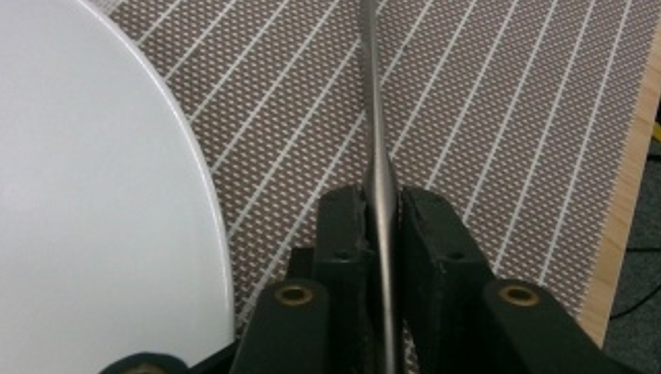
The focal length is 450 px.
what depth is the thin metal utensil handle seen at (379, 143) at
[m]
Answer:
~0.115 m
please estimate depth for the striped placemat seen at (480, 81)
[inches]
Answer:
~5.5 in
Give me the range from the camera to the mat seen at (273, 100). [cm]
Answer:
~12.6 cm
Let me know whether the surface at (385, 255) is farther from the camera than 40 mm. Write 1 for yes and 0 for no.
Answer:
1
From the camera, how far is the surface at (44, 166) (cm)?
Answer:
~10.2 cm
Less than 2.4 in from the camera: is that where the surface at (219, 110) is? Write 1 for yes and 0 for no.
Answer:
0
